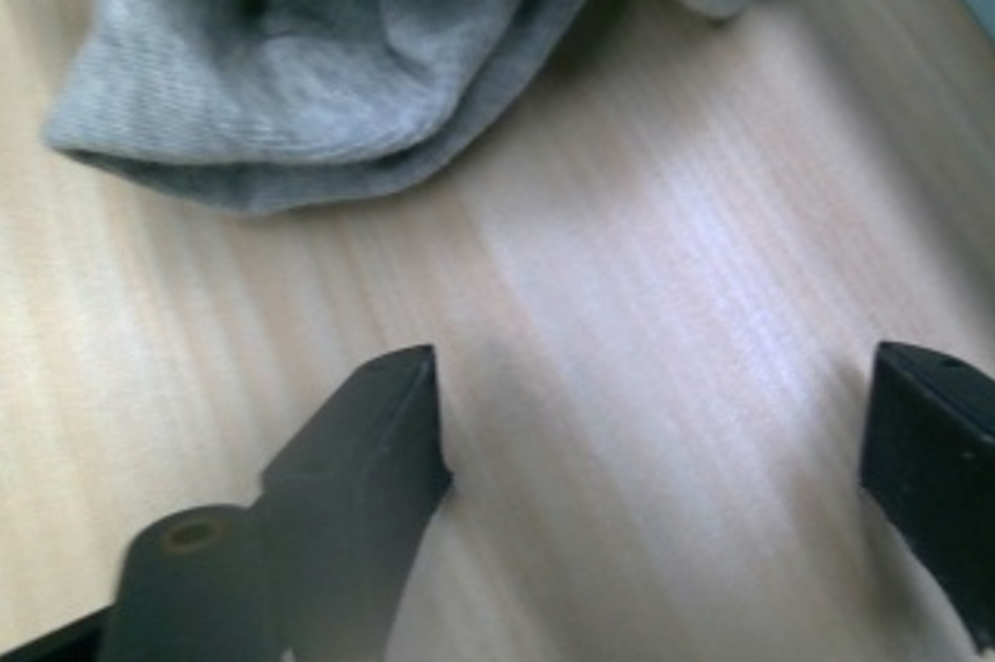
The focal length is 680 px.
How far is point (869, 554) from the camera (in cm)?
10.3
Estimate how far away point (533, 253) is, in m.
0.115
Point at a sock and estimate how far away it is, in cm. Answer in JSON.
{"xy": [309, 85], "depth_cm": 9.7}
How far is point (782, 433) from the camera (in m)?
0.107
